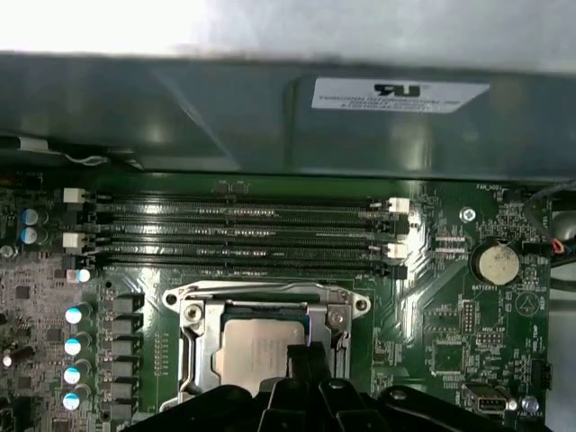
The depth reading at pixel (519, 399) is 179 millimetres.
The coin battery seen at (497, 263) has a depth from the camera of 172 millimetres.
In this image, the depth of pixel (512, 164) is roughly 131 millimetres.
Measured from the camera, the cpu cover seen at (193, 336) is 173 millimetres away.
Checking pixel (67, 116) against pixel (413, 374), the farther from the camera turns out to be pixel (413, 374).
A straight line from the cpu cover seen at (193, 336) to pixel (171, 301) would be 20 millimetres long.
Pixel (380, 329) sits 178 millimetres from the camera.
